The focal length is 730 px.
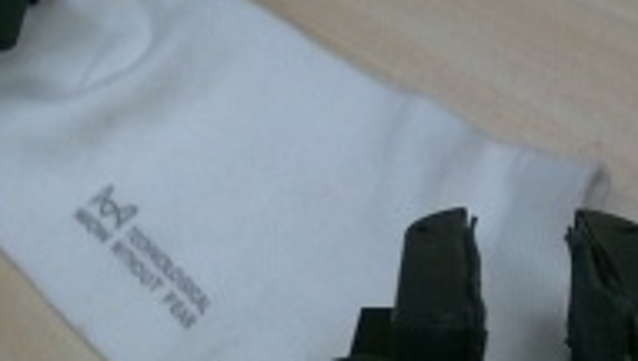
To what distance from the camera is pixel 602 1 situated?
162 millimetres

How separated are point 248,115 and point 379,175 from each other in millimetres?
37

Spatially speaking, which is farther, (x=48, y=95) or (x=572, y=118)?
(x=48, y=95)

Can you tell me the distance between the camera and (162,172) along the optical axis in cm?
17.0

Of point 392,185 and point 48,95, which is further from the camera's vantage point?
point 48,95

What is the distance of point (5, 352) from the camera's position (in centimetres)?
15.9

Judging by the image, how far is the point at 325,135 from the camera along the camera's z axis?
0.161 meters

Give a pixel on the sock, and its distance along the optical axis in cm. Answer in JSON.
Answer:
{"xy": [235, 225], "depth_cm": 15.5}

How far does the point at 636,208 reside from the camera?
0.132 meters

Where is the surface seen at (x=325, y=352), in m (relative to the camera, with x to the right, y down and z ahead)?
(0.002, 0.031, 0.131)

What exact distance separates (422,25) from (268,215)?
0.196 ft

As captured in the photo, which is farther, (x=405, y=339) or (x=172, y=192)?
(x=172, y=192)

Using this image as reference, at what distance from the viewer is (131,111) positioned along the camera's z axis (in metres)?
0.184

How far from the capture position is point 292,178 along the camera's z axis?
0.516ft

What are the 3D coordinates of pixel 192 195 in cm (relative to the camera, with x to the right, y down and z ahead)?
(-2.6, 0.3, 16.3)

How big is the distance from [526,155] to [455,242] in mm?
59

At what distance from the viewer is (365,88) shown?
16.5 centimetres
